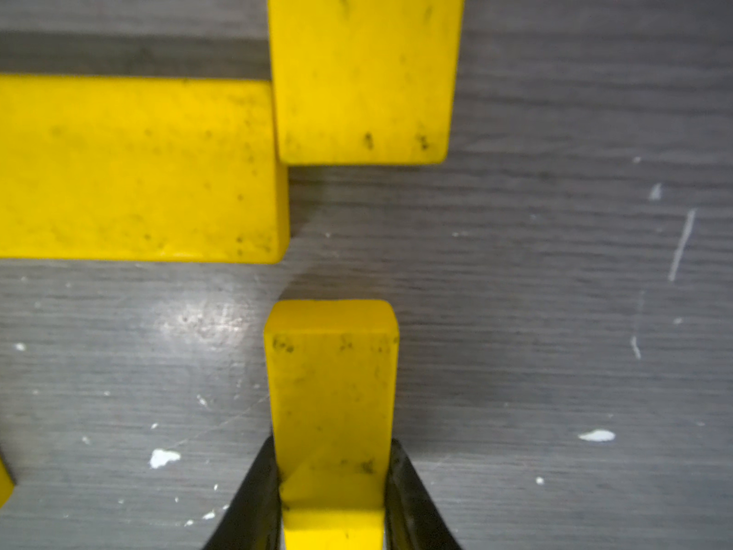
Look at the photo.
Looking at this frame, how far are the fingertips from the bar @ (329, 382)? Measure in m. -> I'd put it at 0.039 m.
